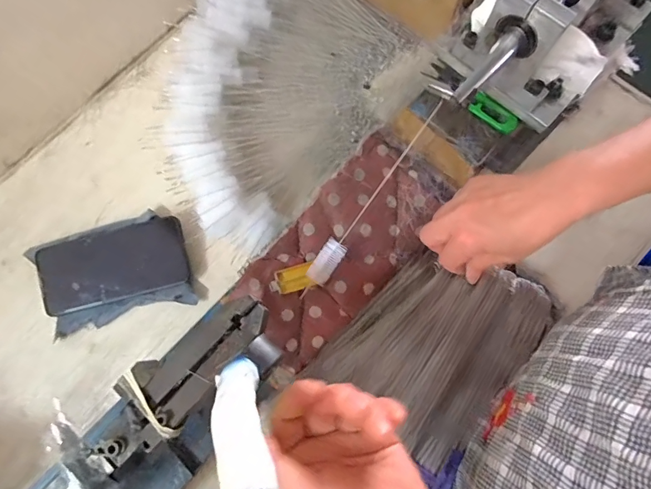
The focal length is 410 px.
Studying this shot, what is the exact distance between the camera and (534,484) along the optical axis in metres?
0.24

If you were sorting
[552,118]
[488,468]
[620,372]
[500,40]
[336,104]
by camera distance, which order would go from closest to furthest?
[620,372], [488,468], [500,40], [552,118], [336,104]

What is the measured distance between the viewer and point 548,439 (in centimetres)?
24.9

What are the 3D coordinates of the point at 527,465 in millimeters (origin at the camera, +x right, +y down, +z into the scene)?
(123, 134, 251)

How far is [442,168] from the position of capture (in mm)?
433

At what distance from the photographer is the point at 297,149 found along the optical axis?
0.48 m

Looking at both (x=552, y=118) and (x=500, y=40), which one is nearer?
(x=500, y=40)

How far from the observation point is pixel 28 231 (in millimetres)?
487

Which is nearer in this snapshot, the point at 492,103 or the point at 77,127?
the point at 492,103

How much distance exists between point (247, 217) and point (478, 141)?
0.855 ft

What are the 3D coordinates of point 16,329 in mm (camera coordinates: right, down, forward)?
(-334, 92, 447)

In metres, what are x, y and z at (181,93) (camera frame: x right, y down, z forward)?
(-0.156, -0.163, 0.447)

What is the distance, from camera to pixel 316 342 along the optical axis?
1.314 feet

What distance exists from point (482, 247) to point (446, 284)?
0.354 feet

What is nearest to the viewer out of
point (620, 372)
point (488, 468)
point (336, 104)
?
point (620, 372)

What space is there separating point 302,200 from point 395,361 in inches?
7.94

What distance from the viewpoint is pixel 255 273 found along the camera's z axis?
402 millimetres

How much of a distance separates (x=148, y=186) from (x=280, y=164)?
163 mm

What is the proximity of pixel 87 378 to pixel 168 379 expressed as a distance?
0.22m

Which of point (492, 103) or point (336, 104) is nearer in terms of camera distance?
point (492, 103)

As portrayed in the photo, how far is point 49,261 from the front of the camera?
0.45 meters

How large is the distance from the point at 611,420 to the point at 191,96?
1.487ft

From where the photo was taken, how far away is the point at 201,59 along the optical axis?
463mm
